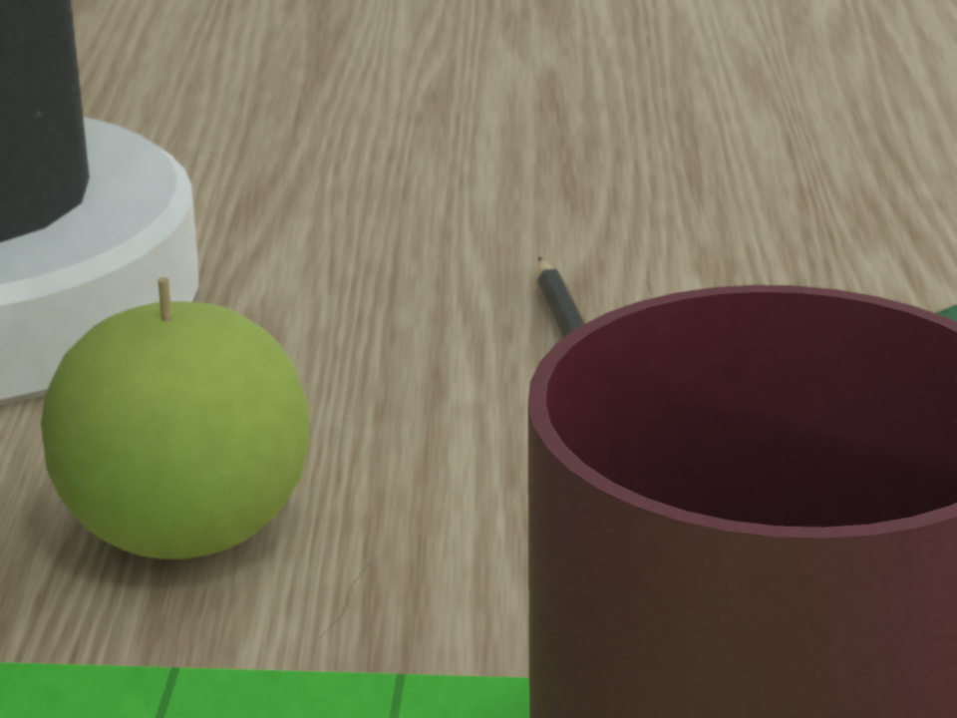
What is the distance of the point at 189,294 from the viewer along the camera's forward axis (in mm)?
633

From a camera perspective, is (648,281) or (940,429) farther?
(648,281)

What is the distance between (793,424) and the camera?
41.4 centimetres

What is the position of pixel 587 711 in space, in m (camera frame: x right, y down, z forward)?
(0.018, 0.058, 0.364)

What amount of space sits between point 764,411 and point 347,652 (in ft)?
0.409

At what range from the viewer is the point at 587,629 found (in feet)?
1.171

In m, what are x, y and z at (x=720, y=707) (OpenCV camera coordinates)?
(0.038, 0.054, 0.346)

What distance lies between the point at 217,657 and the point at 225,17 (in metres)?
0.429

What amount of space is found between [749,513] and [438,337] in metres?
0.211

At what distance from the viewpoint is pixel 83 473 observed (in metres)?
0.496

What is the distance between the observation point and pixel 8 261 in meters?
0.589

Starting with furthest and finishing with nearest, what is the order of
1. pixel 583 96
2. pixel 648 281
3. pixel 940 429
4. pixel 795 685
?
pixel 583 96 > pixel 648 281 > pixel 940 429 > pixel 795 685

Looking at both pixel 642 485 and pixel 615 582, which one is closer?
pixel 615 582

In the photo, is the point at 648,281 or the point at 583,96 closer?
the point at 648,281

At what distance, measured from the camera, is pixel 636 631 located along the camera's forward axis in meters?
0.348

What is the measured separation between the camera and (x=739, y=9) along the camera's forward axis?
2.841 ft

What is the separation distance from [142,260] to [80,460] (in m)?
0.116

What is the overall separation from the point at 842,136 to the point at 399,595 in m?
0.308

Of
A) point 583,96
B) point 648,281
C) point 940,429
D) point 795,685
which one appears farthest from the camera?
point 583,96

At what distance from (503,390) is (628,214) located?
0.395 feet

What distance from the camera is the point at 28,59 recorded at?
1.922ft

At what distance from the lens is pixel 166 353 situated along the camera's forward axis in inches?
19.54

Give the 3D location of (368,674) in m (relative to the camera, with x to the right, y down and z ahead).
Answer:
(-0.024, 0.069, 0.481)
